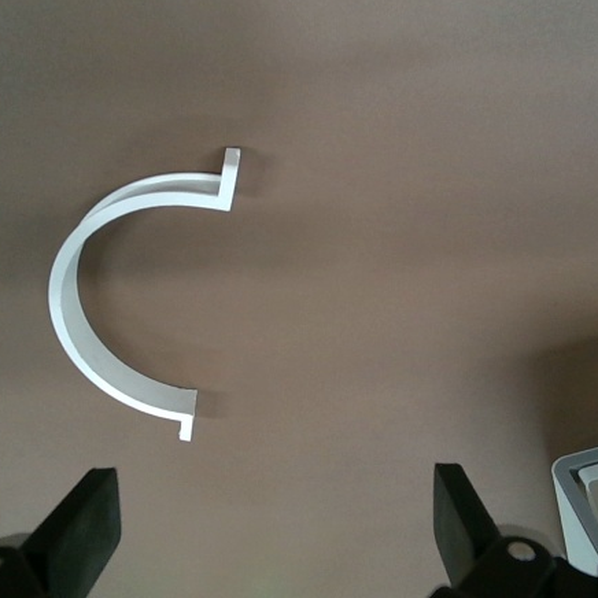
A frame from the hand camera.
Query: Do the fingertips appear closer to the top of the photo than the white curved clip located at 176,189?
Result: no
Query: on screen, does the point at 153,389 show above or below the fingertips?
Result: above
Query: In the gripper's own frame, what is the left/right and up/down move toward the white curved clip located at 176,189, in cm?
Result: left by 6.1, then up by 9.6
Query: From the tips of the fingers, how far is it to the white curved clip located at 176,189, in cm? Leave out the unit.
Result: 16.5
